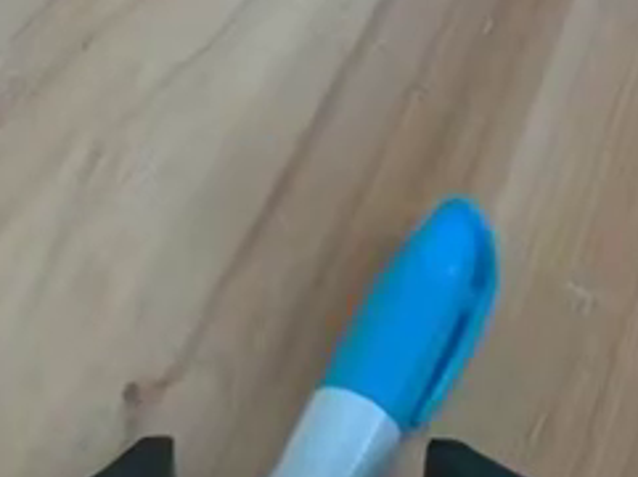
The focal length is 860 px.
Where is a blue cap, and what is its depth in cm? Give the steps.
Position in the image: (409, 324)
Endpoints: (376, 280), (475, 343)
Size in pixels = √((475 − 376)² + (343 − 280)²) = 117 px
Physical size ≈ 1.6 cm
Depth = focal length × physical size / size in pixels = 860 × 1.6 / 117 = 11.8 cm
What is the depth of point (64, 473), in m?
0.114
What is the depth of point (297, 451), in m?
0.110
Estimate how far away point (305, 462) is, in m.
0.108
